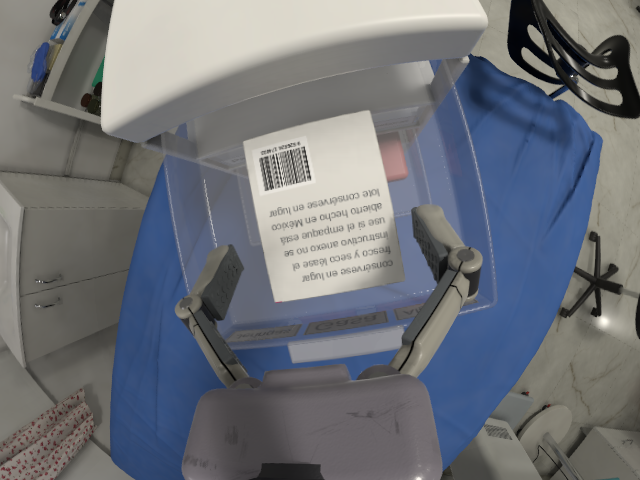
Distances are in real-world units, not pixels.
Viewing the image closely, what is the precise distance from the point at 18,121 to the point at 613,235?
2841 mm

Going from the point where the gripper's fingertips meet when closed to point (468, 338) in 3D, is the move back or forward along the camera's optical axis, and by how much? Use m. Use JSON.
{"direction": "forward", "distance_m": 0.250}

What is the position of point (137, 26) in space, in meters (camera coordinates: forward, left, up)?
(0.093, 0.088, 0.103)

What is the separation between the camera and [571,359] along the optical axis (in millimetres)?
1085

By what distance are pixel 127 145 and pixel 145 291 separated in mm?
1295

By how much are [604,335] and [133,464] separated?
225.1 centimetres

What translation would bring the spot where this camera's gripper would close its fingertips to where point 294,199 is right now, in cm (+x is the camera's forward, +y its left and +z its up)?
(1.6, 1.4, 2.2)

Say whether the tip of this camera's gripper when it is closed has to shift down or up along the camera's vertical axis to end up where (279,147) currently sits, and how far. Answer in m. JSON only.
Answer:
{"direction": "up", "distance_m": 0.050}

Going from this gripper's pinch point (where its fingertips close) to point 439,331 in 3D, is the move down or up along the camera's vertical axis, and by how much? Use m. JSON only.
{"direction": "down", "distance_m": 0.023}

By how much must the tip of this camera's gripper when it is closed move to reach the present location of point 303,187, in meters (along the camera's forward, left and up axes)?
(0.015, 0.009, 0.028)

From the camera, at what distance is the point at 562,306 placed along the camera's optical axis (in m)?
1.08

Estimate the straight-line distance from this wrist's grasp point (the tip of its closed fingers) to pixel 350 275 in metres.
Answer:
0.03

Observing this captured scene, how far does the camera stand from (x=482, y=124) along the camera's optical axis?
0.35 m

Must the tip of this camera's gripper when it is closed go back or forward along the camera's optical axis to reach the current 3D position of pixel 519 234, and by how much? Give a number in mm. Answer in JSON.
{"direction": "forward", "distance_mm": 226}

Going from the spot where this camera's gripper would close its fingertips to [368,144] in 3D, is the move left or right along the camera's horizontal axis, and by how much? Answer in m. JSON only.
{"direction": "right", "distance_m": 0.024}

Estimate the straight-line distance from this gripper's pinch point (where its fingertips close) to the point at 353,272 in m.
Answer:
0.03

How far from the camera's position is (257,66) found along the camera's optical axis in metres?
0.09

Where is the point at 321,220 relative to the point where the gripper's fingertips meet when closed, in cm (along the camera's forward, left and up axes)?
(1.5, 0.0, 1.1)

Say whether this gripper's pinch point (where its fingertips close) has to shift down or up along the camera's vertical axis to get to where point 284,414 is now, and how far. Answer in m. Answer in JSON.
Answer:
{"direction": "down", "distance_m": 0.033}

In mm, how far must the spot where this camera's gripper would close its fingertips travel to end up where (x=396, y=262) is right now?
40
